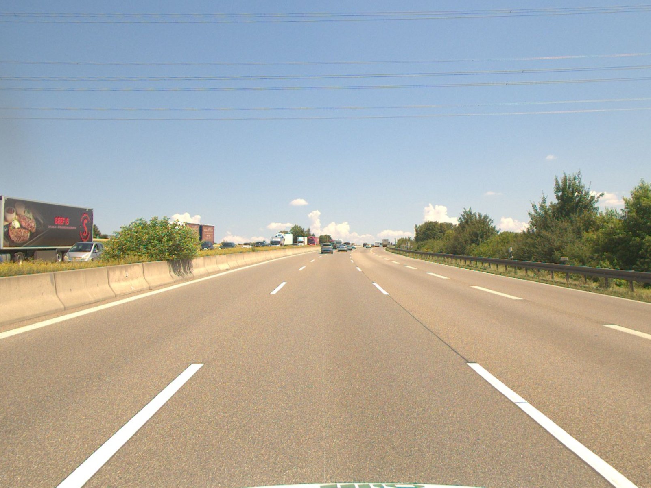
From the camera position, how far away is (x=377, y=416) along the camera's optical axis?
593 cm

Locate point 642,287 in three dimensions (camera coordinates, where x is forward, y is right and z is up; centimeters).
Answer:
(2384, 1159, -153)

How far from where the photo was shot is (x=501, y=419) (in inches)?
231

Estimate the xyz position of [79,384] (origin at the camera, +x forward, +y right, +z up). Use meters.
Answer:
(7.11, -2.64, -1.43)

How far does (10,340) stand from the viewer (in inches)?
403

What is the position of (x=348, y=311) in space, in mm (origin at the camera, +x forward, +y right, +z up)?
(15093, 532, -1474)

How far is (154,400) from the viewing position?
639cm

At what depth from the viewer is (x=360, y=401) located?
6.49 metres

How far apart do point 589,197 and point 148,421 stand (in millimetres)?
40761

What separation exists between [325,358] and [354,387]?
176 cm

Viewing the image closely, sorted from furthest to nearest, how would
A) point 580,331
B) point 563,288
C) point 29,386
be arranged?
point 563,288 → point 580,331 → point 29,386

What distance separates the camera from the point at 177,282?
25.3m

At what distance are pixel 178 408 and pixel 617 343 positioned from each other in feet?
24.7

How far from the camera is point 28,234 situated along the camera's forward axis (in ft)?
132

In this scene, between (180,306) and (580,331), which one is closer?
(580,331)

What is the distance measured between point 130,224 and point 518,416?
70.6ft

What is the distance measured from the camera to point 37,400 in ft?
20.8

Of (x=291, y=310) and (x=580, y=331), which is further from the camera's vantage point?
(x=291, y=310)

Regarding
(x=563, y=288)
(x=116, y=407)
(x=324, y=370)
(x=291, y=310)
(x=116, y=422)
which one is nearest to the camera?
(x=116, y=422)

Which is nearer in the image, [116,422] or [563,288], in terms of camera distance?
[116,422]

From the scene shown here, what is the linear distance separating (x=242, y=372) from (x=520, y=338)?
524 centimetres

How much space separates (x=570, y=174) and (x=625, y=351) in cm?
3431

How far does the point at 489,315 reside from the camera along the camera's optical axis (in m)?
14.5
